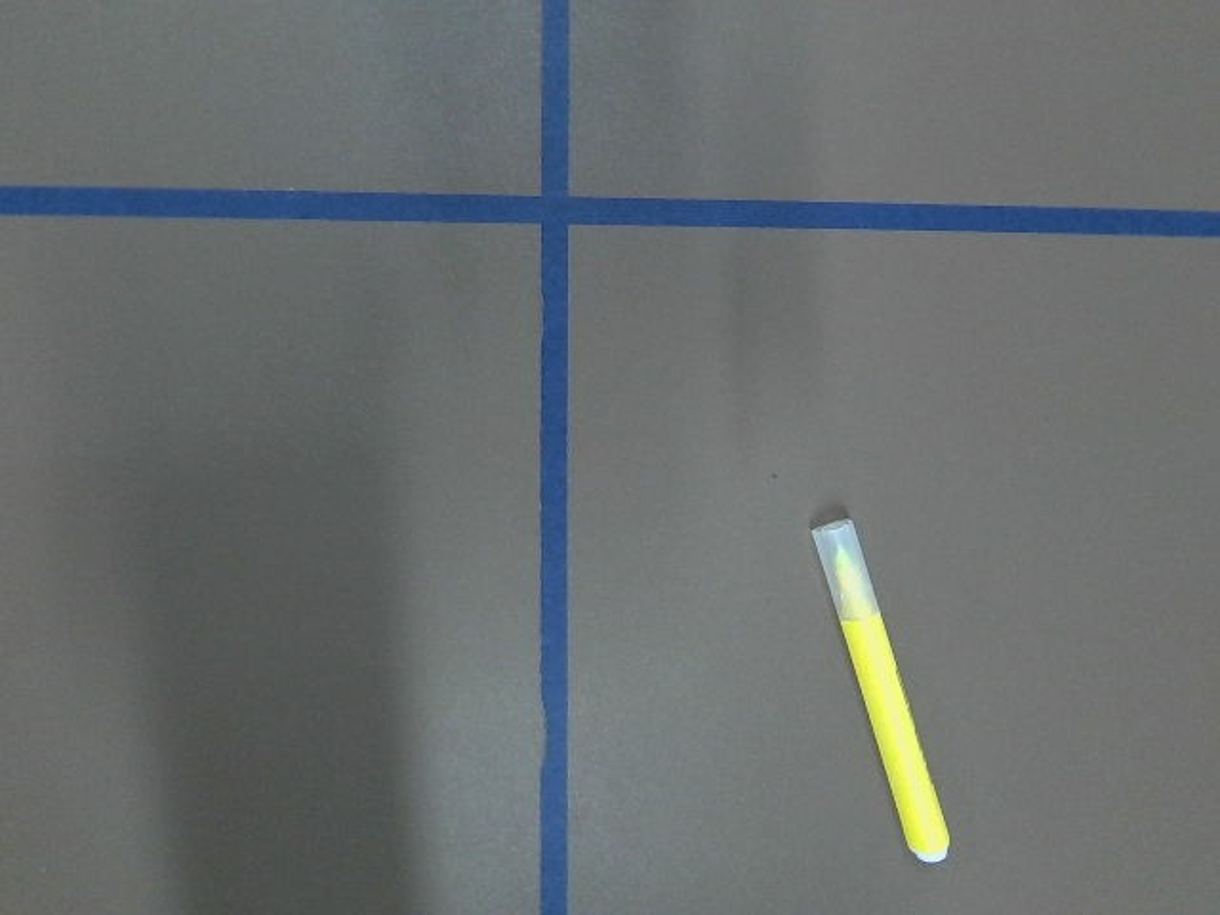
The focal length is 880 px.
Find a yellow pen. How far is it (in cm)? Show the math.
Pixel: (835, 542)
Edge pixels: (830, 522), (935, 861)
Span in pixels = sqrt((935 - 830)^2 + (861 - 522)^2) = 355 px
True span ≈ 13.9 cm
Depth = focal length * true span / span in pixels = 880 * 13.9 / 355 = 34.5 cm
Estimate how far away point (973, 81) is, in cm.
33.6
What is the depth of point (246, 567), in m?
0.320
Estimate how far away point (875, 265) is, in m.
0.335
